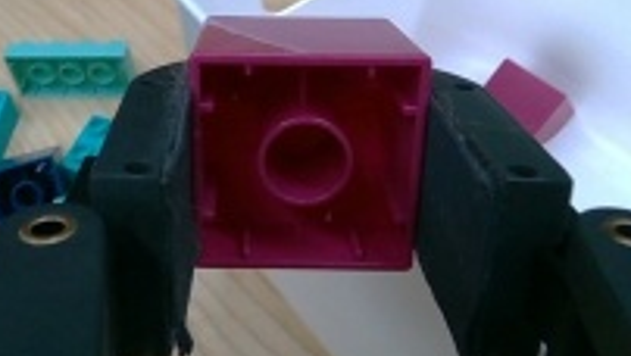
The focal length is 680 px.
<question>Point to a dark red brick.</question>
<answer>(304, 142)</answer>
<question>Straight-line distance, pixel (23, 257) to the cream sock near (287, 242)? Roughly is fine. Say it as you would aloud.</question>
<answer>not in view</answer>
